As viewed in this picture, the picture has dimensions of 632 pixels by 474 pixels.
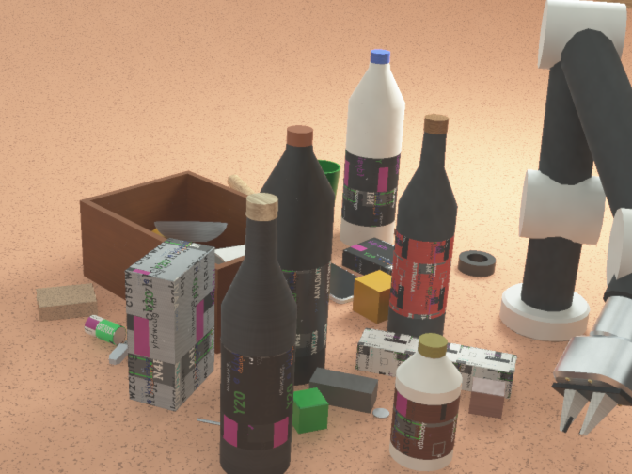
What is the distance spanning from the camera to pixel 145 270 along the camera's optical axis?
106.0cm

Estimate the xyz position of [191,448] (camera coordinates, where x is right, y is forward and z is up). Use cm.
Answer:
(-13.6, 104.6, -23.0)

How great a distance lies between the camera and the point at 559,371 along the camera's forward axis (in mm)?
996

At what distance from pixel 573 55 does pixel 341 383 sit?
19.80 inches

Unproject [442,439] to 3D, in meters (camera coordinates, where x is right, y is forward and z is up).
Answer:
(0.133, 1.019, -0.213)

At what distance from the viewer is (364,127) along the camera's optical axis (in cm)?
147.4

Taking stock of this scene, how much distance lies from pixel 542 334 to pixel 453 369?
1.065 ft

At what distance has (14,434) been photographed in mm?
1053

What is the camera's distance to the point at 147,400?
111.6cm

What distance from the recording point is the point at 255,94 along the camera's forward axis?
2.377m

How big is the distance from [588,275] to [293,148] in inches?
25.01

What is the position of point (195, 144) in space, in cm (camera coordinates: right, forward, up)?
(-25.1, 200.0, 19.3)

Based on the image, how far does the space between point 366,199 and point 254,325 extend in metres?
0.626

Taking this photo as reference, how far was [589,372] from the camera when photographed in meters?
0.954

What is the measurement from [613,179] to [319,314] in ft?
1.211

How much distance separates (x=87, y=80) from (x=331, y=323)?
1360 millimetres

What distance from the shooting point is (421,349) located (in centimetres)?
100.0

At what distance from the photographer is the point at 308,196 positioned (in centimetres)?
108.1
